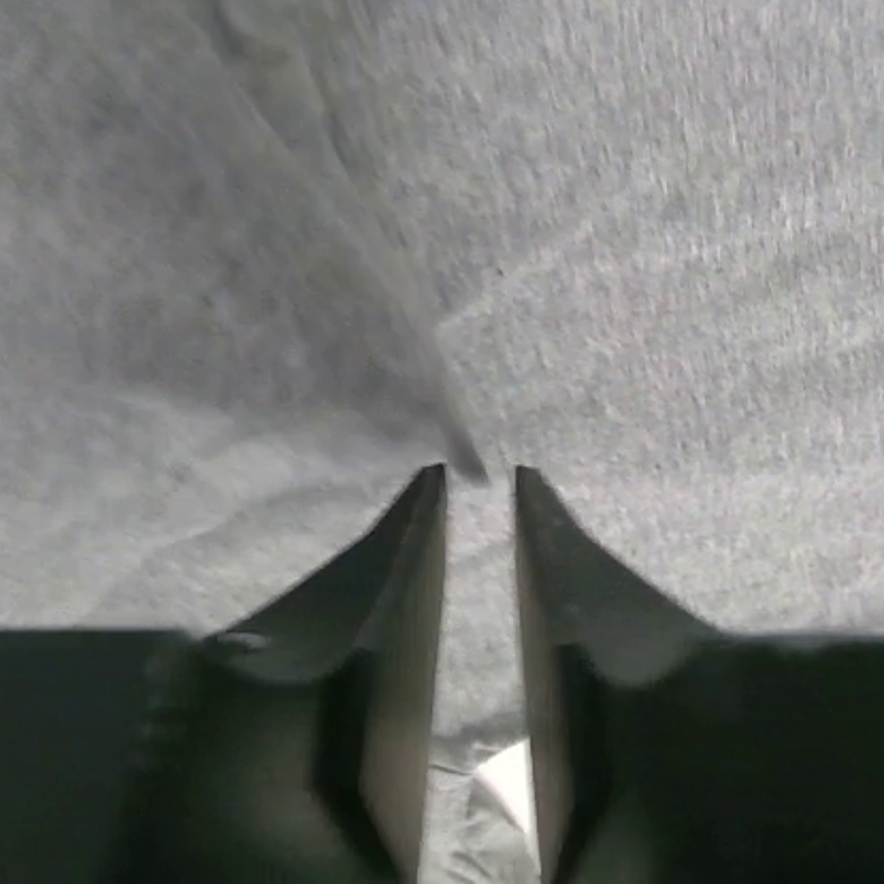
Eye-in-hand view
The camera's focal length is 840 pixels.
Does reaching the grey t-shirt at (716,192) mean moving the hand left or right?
My answer: right.
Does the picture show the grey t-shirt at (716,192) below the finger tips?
No.
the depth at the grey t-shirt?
The camera is 17.2 cm from the grey t-shirt.
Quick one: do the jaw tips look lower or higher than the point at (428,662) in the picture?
In the picture, the jaw tips appear higher than the point at (428,662).
